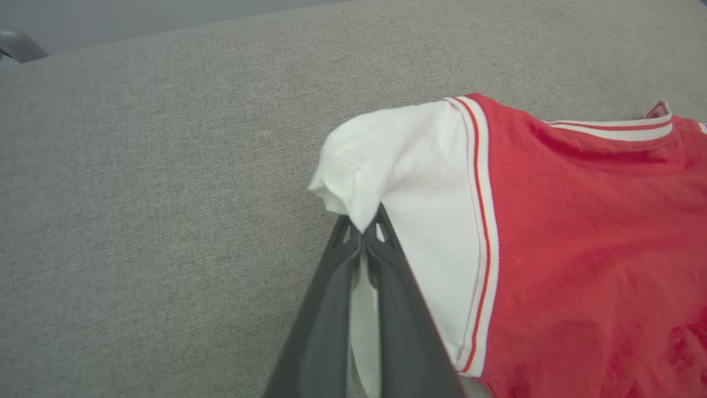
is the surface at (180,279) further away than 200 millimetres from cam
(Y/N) N
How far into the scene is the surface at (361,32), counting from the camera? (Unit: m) roughly 0.247 metres
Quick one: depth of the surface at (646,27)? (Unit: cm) roughly 30.5 centimetres
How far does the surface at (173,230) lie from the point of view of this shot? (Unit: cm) roughly 16.4 centimetres
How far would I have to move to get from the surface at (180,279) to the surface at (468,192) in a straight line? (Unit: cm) roughly 18.1 centimetres
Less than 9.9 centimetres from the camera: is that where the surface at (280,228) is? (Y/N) N
